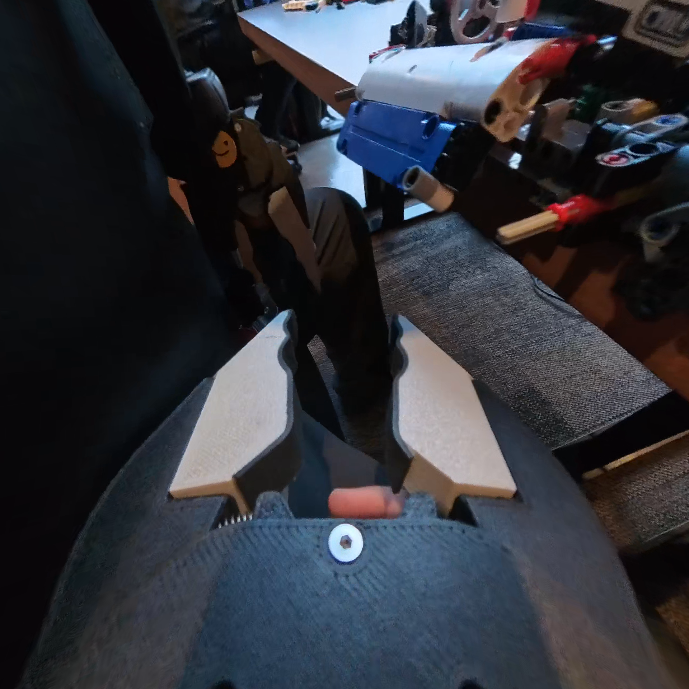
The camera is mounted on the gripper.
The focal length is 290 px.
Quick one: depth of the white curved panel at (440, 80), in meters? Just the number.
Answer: 0.095
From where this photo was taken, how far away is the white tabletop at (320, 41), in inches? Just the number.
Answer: 14.3
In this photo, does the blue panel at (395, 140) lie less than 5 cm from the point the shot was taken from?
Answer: no
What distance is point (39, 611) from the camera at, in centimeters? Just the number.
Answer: 10.7
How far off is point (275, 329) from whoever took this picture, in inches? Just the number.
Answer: 4.6
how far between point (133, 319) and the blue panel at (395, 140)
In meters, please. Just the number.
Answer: 0.142
